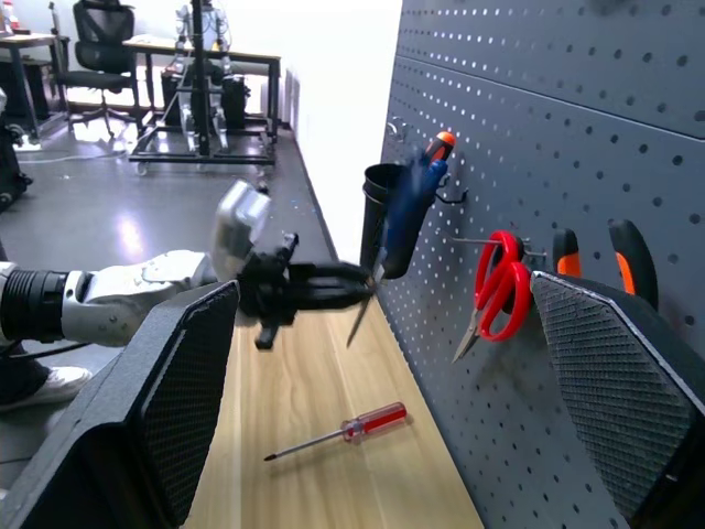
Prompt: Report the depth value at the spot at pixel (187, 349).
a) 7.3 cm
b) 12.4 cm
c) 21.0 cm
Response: a

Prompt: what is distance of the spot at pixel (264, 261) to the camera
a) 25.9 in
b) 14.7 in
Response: b

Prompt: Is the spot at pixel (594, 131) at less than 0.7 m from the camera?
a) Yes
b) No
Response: a

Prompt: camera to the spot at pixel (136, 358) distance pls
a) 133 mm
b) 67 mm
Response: b

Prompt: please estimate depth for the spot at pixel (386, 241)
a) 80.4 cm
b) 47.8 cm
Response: b

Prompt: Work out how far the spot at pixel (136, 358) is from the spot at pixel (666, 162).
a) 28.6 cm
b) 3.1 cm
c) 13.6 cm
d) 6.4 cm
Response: a

